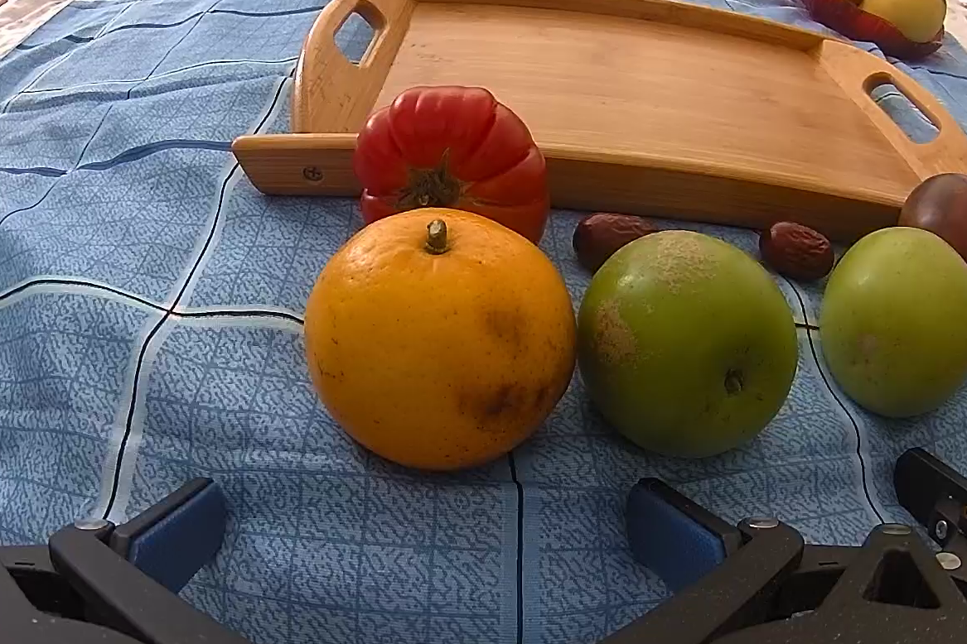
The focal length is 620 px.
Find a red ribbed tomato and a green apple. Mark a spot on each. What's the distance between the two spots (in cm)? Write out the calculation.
Red ribbed tomato: at (448, 146), depth ≈ 17.4 cm
Green apple: at (688, 334), depth ≈ 13.0 cm
Difference across the image ≈ 7.6 cm
Depth difference = 17.4 - 13.0 = 4.4 cm
Total distance = √(difference across the image² + depth difference²) = √(7.6² + 4.4²) = 8.8 cm
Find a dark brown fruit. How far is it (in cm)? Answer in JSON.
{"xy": [954, 206], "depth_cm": 15.7}
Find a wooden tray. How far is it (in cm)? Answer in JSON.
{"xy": [650, 105], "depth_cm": 28.2}
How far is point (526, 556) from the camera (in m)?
0.14
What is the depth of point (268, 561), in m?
0.14
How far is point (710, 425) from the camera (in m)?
0.14
